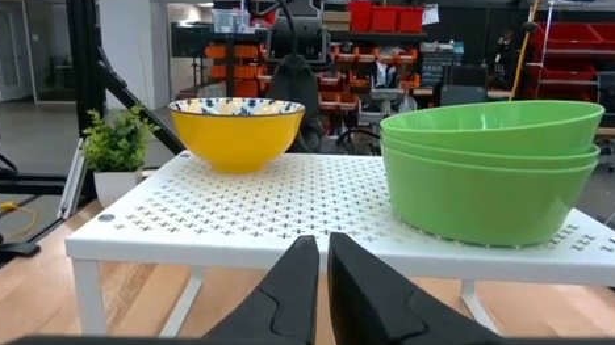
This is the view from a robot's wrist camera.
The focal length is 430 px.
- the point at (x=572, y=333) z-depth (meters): 0.424
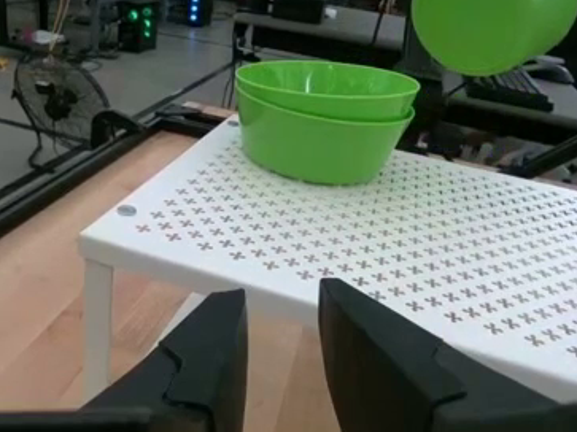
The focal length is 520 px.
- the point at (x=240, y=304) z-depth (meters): 0.093
